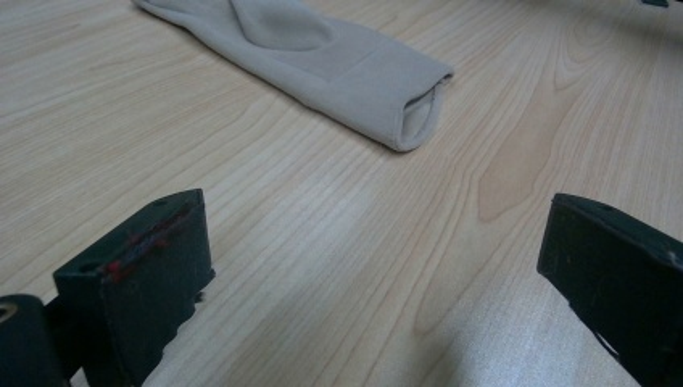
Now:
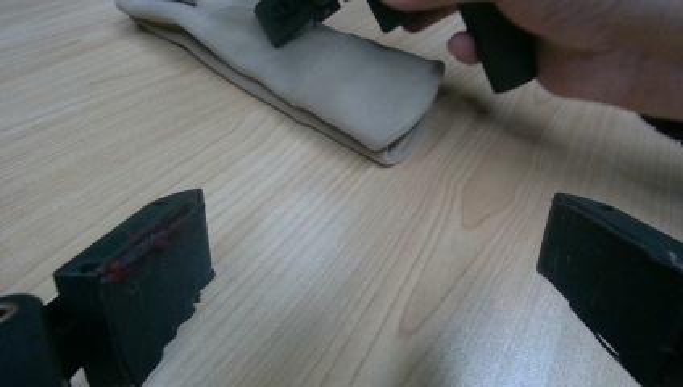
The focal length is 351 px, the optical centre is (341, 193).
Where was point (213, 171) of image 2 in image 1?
[217, 161]
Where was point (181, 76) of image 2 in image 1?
[183, 61]
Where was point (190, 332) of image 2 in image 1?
[193, 331]
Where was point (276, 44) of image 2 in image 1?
moved
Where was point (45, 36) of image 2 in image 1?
[44, 19]
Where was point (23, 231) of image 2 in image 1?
[20, 222]
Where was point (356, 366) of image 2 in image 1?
[368, 368]
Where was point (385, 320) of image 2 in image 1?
[398, 319]
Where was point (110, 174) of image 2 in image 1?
[110, 164]
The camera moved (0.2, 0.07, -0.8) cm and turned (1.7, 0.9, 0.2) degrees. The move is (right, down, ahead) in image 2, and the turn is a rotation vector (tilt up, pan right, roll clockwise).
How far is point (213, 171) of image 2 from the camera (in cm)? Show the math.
Match in image 1: (217, 161)
Lens distortion: small
With the camera's turn undone = (217, 161) rotated by (-1.7, -0.9, -0.2) degrees = (211, 172)
Disparity in x = 211 - 213 = -2 px, too small to triangulate
Estimated depth ≈ 17.0 cm
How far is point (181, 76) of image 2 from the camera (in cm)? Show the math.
Match in image 1: (183, 61)
Lens distortion: small
With the camera's turn undone = (183, 61) rotated by (-1.7, -0.9, -0.2) degrees = (178, 72)
Disparity in y = 72 - 76 = -4 px, too small to triangulate
Estimated depth ≈ 22.4 cm
